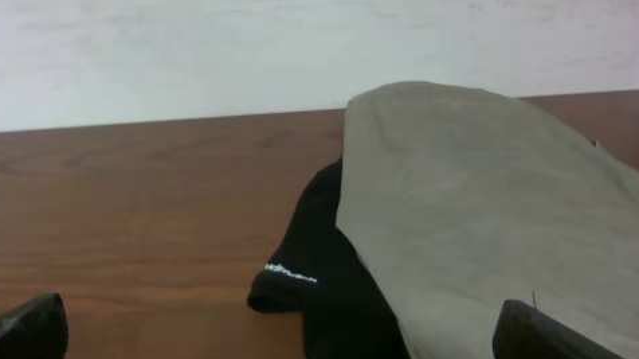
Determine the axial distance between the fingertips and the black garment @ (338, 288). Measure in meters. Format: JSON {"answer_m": 0.17}
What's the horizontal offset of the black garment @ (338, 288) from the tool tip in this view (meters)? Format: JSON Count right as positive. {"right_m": 0.04}
